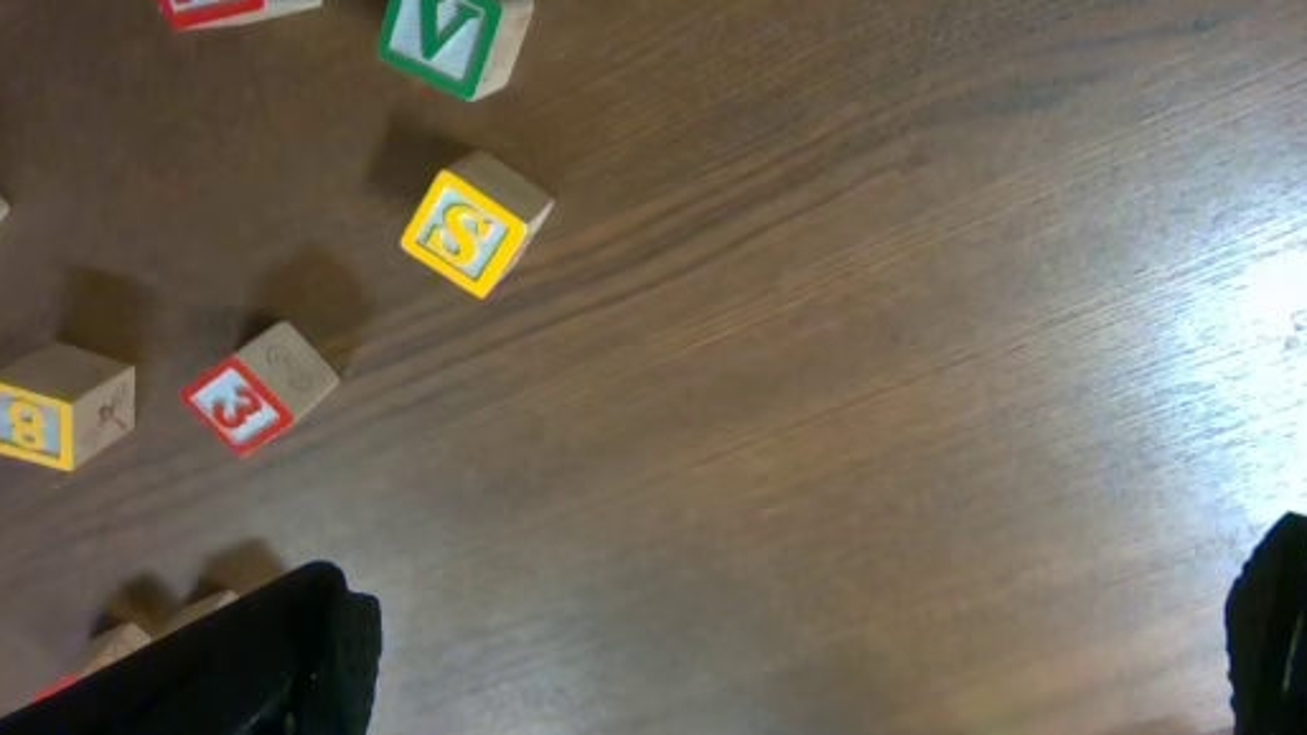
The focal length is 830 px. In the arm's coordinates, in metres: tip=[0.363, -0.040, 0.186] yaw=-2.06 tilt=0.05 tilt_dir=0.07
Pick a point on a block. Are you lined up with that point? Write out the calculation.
Block: pixel (458, 19)
Spot straight below the gripper: (780, 200)
Gap right in the image ≈ -0.090 m
Gap up in the image ≈ 0.059 m
Image right, in the arm's axes = (cos(yaw), sin(yaw)) = (cos(-2.06), sin(-2.06)) = (-0.470, -0.883)
Image up, in the arm's axes = (-sin(yaw), cos(yaw)) = (0.883, -0.470)
Move = gap right × image right + gap up × image up = -0.090 × (-0.470, -0.883) + 0.059 × (0.883, -0.470) = (0.094, 0.052) m
New position = tip + move = (0.363, -0.040) + (0.094, 0.052) = (0.457, 0.012) m
Distance to move = √(0.094² + 0.052²) = 0.107 m
Lined up (within 0.02 m)? 0.107 ≥ 0.02, so no
